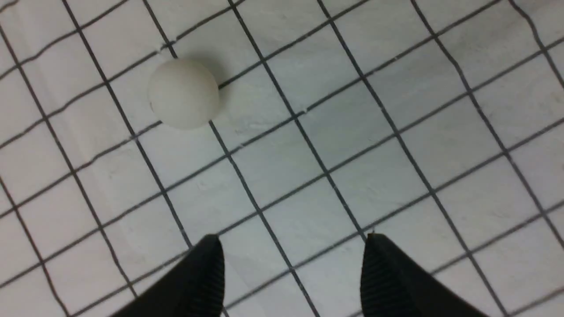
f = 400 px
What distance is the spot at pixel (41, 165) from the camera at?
approx. 26.0 centimetres
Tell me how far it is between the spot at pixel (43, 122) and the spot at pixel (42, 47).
approx. 4.9 centimetres
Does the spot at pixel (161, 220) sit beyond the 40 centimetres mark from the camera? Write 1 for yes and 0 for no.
0
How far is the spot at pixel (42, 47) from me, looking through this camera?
approx. 26.1 centimetres
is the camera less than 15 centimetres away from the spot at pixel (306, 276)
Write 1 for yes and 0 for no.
0
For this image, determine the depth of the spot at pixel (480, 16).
approx. 22.7 centimetres
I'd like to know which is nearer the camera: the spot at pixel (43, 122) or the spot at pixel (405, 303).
the spot at pixel (405, 303)
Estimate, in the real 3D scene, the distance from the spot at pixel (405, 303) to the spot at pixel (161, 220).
approx. 19.5 centimetres
